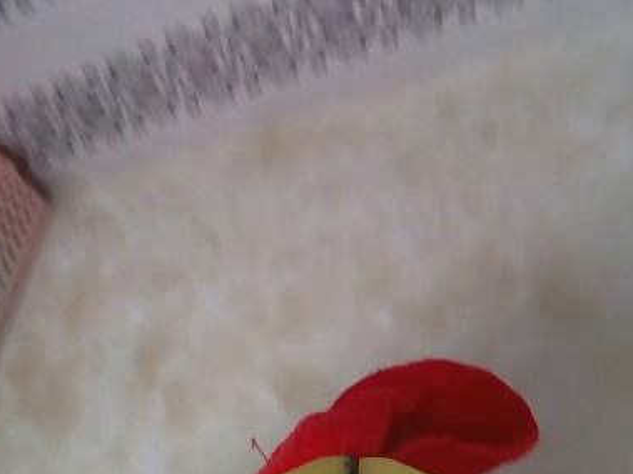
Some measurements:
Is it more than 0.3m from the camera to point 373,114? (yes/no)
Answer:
yes
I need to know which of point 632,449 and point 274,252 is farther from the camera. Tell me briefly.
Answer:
Point 274,252, by depth.
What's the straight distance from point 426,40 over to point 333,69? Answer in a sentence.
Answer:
It comes to 0.076m.
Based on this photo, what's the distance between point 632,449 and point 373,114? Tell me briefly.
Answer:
Somewhere around 0.307m.
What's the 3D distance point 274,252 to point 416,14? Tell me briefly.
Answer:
0.197m
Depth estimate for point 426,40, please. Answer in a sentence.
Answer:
It's about 0.481m away.
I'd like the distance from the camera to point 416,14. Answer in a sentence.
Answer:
I'd say 0.464m.
